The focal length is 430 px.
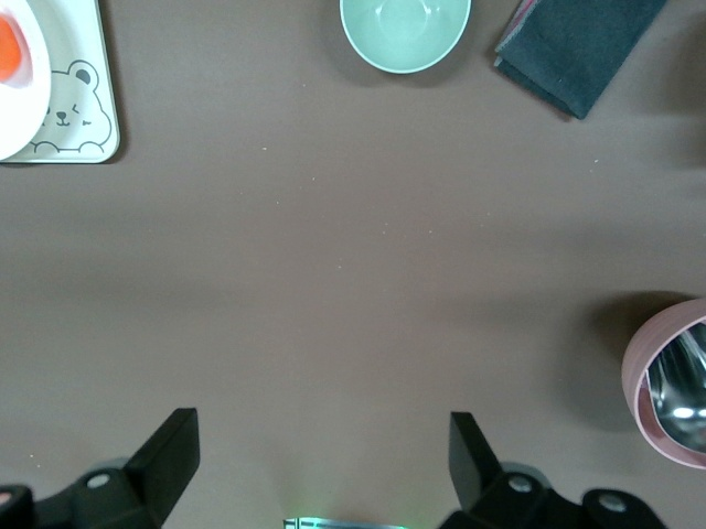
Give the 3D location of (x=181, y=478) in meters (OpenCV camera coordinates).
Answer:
(-0.056, 0.068, 0.136)

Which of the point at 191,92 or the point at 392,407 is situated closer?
the point at 191,92

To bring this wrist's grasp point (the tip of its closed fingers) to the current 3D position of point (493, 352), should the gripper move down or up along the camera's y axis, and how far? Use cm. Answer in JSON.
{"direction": "down", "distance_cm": 5.1}

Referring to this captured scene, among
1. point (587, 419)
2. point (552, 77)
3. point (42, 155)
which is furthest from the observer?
point (587, 419)

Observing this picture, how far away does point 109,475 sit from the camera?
10.9 cm

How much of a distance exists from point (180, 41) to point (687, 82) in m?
0.54

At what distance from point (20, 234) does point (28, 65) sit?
0.684ft

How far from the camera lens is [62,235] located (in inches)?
21.46

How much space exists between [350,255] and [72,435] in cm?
51.9

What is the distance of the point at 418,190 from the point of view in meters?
0.49

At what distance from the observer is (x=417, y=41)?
1.428ft

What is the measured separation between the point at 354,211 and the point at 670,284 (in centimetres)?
38.6

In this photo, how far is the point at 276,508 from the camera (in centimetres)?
65.7

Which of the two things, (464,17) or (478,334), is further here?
(478,334)

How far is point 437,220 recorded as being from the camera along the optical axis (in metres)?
0.50

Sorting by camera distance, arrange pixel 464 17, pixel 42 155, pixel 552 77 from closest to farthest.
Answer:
1. pixel 464 17
2. pixel 552 77
3. pixel 42 155

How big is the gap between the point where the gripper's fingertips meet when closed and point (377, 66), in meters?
0.37

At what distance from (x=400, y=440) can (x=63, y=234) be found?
52.8cm

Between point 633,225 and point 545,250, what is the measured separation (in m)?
0.10

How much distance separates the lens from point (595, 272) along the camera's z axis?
50.7 cm

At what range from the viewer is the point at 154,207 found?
20.65 inches

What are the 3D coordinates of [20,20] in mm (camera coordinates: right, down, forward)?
(-368, -270, 467)

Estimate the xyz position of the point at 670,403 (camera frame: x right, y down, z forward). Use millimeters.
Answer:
(353, 155, 474)

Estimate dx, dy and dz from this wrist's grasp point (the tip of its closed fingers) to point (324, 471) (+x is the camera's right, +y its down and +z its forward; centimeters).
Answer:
(-3.5, 24.3, 46.4)

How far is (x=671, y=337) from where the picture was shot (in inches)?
16.73

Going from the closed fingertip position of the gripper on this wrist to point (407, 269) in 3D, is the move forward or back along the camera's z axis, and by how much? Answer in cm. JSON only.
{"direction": "forward", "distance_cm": 36.0}

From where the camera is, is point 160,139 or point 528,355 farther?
point 528,355
